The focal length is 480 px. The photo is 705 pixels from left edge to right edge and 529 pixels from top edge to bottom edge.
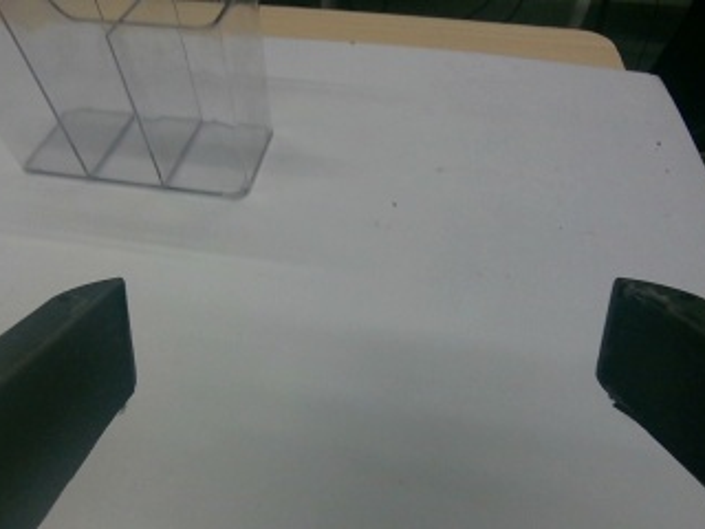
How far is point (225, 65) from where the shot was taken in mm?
179

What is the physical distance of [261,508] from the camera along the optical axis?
15.0 cm

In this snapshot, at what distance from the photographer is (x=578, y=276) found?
211mm

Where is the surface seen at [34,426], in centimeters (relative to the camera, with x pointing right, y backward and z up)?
(-4.2, -6.1, -2.2)

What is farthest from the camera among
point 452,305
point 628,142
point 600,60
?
point 600,60

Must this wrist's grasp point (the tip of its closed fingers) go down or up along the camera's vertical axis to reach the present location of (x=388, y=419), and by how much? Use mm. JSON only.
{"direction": "down", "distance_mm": 48}

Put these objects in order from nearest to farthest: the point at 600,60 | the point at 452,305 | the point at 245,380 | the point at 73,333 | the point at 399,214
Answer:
the point at 73,333, the point at 245,380, the point at 452,305, the point at 399,214, the point at 600,60

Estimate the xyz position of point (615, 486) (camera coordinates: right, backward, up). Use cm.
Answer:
(8.4, -15.9, -7.1)

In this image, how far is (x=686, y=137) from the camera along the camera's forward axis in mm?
274

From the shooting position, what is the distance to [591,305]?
203mm

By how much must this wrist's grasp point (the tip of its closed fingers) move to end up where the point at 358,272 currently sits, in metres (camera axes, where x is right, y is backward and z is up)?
(0.001, -0.097, 0.003)

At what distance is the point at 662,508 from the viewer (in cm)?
15.5

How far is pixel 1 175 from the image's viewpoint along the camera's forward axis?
241 mm

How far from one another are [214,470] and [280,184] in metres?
0.139

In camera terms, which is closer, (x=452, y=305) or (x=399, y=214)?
(x=452, y=305)

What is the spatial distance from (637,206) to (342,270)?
5.79 inches

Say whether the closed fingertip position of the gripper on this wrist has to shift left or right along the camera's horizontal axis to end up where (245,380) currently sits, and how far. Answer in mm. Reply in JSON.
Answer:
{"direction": "left", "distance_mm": 41}

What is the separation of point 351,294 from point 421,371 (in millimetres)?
43

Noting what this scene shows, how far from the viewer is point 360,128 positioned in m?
0.270

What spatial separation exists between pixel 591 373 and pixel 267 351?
12.1 cm

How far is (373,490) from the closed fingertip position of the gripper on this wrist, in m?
0.079

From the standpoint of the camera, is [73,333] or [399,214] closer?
[73,333]

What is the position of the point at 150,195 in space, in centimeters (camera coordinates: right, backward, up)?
(-10.2, -23.5, 3.5)

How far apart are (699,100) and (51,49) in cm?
114.9

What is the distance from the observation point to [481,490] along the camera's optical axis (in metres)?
0.156

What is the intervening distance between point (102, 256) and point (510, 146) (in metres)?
0.214

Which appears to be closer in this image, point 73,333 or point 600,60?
point 73,333
